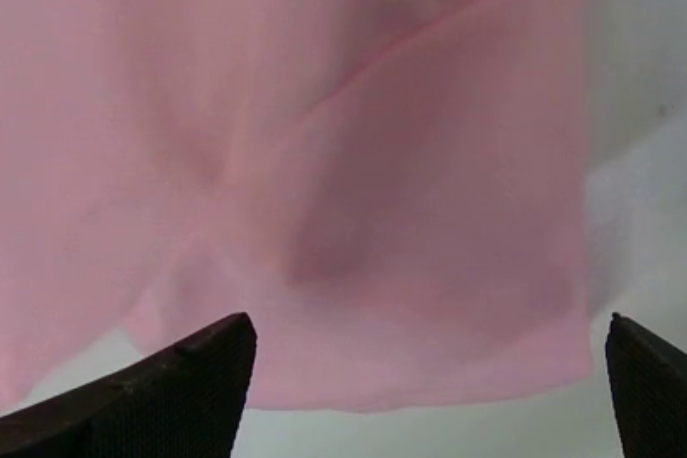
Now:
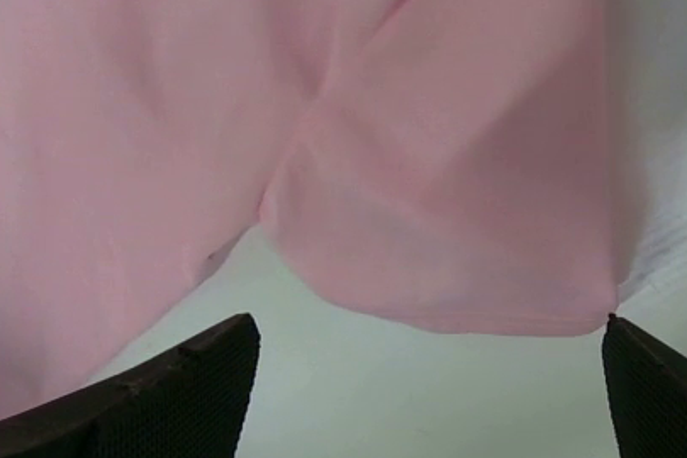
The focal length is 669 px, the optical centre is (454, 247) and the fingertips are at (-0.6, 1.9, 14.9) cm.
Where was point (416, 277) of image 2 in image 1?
[345, 363]
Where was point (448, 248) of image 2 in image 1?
[388, 332]
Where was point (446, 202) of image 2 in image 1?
[382, 287]
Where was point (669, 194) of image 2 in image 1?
[621, 247]
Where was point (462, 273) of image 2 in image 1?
[402, 354]
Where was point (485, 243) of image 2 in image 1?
[434, 322]
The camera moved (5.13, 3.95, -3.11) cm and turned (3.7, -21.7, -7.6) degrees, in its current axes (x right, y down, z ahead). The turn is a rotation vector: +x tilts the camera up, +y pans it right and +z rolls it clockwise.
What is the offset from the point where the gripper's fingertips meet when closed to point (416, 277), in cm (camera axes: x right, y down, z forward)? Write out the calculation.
In image 1: (345, 363)
Lens distortion: small
With the camera's turn undone = (345, 363) rotated by (-3.7, 21.7, 7.6) degrees = (583, 411)
Disparity in x = 583 - 416 = 167 px
Pixels from centre = 583 - 454 = 129 px
Depth = (focal length * move right - pixels from centre * move ahead) / disparity = (669 * 5.13 - 129 * (-3.11)) / 167 = (3431.97 - (-401.19)) / 167 = 3833.16 / 167 = 23.0 cm
Right of the camera = (x - centre x) * depth / focal length = (416 - 454) * 23.0 / 669 = -1.3 cm
Down from the camera = (y - centre y) * depth / focal length = (277 - 247) * 23.0 / 669 = 1.0 cm
From the fingertips = (right, down, depth) - fingertips = (-1.3, 1.0, 23.0) - (-0.6, 1.9, 14.9) = (-0.7, -0.9, 8.1) cm
If I closed now, would that point be between the fingertips? no
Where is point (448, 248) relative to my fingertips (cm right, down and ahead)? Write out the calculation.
In image 1: (388, 332)
Lens distortion: small
With the camera's turn undone = (388, 332) rotated by (-3.7, 21.7, 7.6) degrees = (632, 388)
Disparity in x = 632 - 448 = 184 px
Pixels from centre = 632 - 454 = 178 px
Depth = (focal length * move right - pixels from centre * move ahead) / disparity = (669 * 5.13 - 178 * (-3.11)) / 184 = (3431.97 - (-553.58)) / 184 = 3985.55 / 184 = 21.7 cm
Right of the camera = (x - centre x) * depth / focal length = (448 - 454) * 21.7 / 669 = -0.2 cm
Down from the camera = (y - centre y) * depth / focal length = (248 - 247) * 21.7 / 669 = 0.0 cm
From the fingertips = (right, down, depth) - fingertips = (-0.2, 0.0, 21.7) - (-0.6, 1.9, 14.9) = (0.4, -1.9, 6.8) cm
If I closed now, would that point be between the fingertips? no
